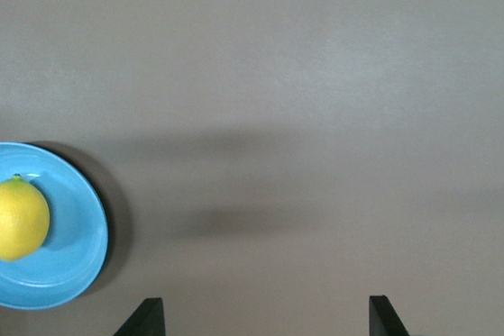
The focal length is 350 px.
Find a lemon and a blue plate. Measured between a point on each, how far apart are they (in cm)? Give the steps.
Lemon: pixel (24, 213), depth ≈ 36.1 cm
Blue plate: pixel (47, 278), depth ≈ 42.0 cm
Offset across the image ≈ 8.8 cm
Depth offset = 42.0 − 36.1 = 5.9 cm
Distance = √(offset across the image² + depth offset²) = √(8.8² + 5.9²) = 10.6 cm
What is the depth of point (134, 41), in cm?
37.5
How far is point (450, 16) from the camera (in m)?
0.366
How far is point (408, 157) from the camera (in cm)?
39.5
